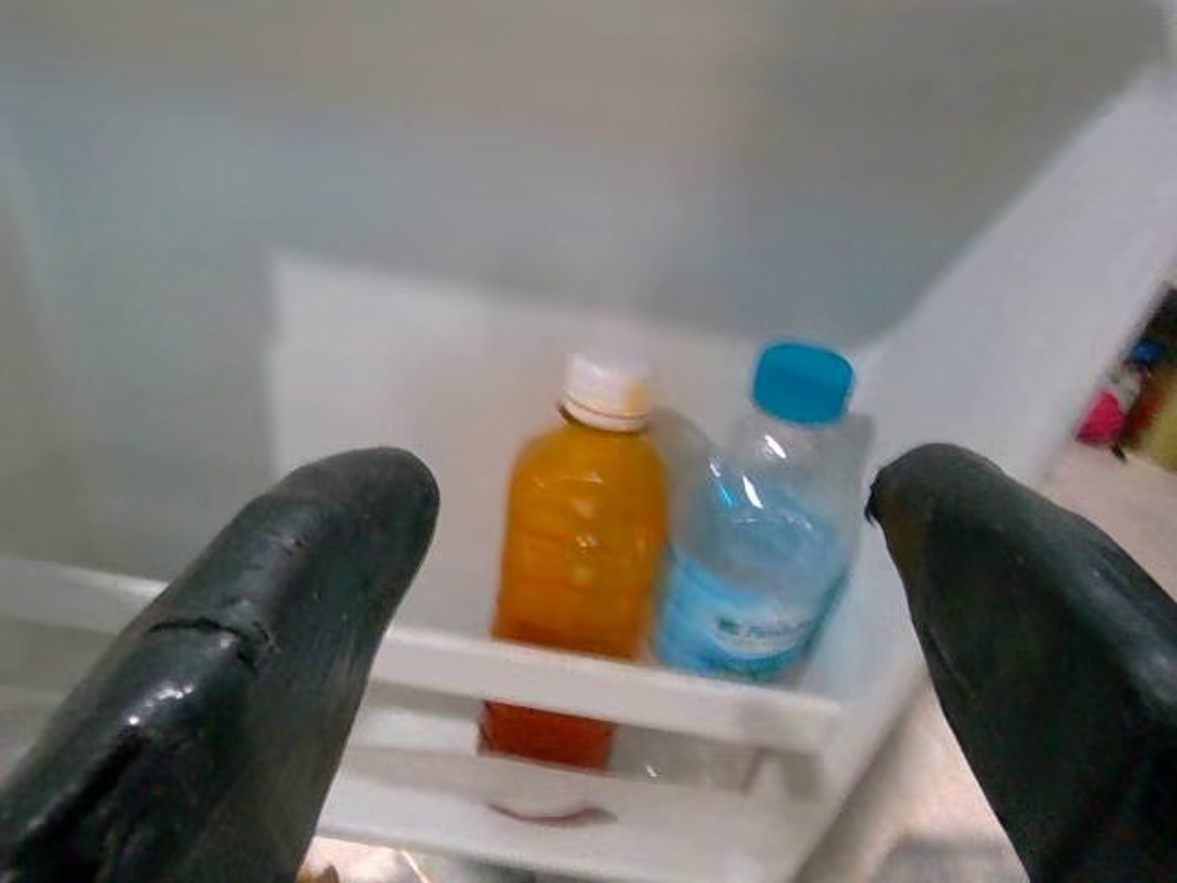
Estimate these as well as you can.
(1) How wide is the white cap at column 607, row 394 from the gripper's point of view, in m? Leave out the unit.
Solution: 0.028
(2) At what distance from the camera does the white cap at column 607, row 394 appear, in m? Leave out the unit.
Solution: 0.227
